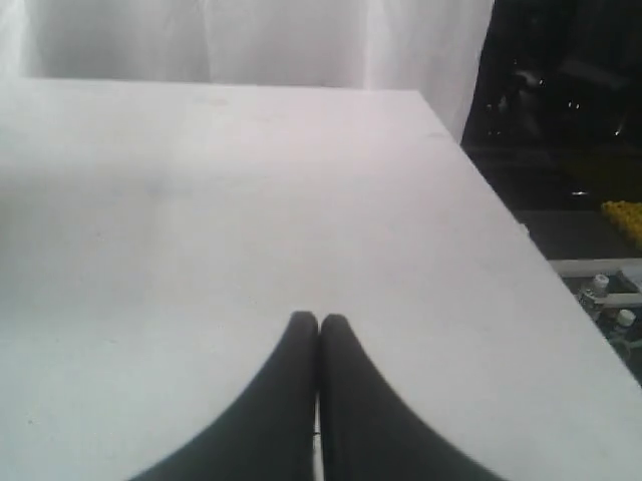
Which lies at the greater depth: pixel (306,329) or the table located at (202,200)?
table located at (202,200)
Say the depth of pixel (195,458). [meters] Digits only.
0.061
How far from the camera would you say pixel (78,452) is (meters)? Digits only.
0.257
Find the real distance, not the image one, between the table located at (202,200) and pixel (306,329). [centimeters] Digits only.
37.0
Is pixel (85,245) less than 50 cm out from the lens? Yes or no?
Yes.
